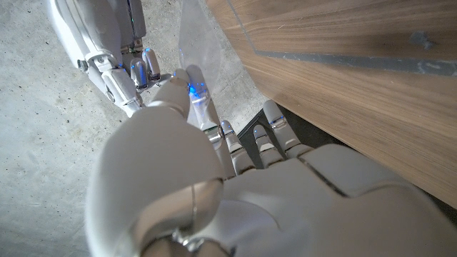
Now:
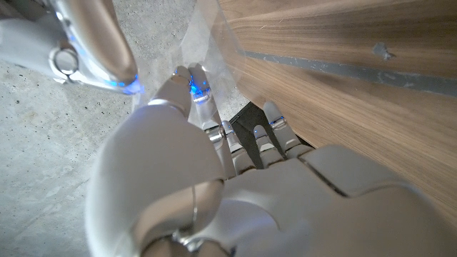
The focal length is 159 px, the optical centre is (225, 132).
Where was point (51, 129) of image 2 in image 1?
[94, 142]
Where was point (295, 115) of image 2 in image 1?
[322, 111]
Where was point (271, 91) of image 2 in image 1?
[293, 88]
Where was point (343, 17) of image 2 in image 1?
[372, 9]
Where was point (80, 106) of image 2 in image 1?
[115, 120]
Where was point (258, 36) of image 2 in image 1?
[277, 35]
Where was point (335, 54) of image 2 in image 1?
[364, 47]
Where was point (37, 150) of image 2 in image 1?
[84, 161]
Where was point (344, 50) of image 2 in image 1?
[375, 42]
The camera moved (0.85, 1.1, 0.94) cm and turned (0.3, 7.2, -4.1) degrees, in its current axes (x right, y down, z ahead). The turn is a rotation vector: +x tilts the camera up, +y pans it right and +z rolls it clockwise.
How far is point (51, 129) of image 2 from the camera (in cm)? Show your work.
In image 1: (94, 142)
Lens distortion: small
Corrected for the turn = (94, 142) rotated by (-0.3, -7.2, 4.1) degrees = (56, 133)
Shift in x = 56 − 51 = 5 px, too small to triangulate
Depth ≈ 63.3 cm
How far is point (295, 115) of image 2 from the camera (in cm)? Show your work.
In image 1: (322, 111)
Lens distortion: small
Corrected for the turn = (322, 111) rotated by (-0.3, -7.2, 4.1) degrees = (297, 119)
Shift in y = 119 − 115 = 4 px, too small to triangulate
Depth ≈ 43.8 cm
